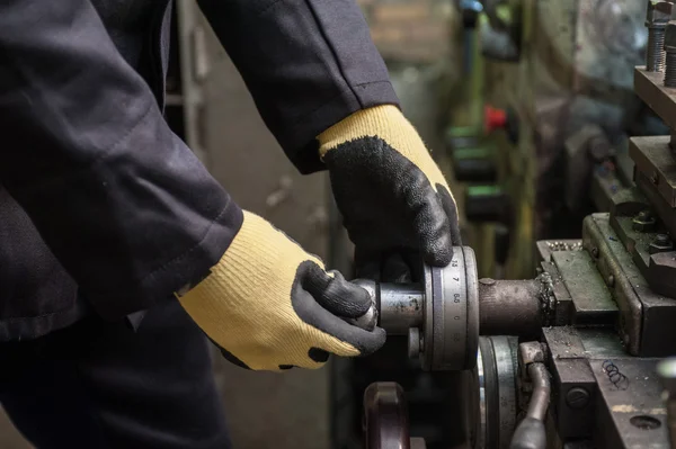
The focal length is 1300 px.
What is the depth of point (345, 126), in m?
1.365
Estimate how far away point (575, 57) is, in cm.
160.0
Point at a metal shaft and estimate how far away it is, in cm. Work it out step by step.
Location: (492, 306)
Endpoints: (377, 306), (542, 311)
Apparent size = sqrt((542 - 377)^2 + (311 - 306)^2) = 165 px
Real size: about 15.7 cm
Distance from the camera = focal length * real size / apparent size = 1300 * 15.7 / 165 = 123.7 cm
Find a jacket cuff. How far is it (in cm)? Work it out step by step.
Location: (171, 271)
Endpoints: (106, 319), (242, 221)
Apparent size = sqrt((242 - 106)^2 + (319 - 221)^2) = 168 px
Real size: about 14.8 cm
Distance from the camera = focal length * real size / apparent size = 1300 * 14.8 / 168 = 114.5 cm
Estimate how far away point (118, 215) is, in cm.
111.3
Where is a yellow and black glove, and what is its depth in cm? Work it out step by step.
Location: (278, 304)
Endpoints: (204, 279), (382, 342)
Apparent size = sqrt((382 - 204)^2 + (342 - 279)^2) = 189 px
Real size: about 17.4 cm
Distance from the camera = focal length * real size / apparent size = 1300 * 17.4 / 189 = 119.7 cm
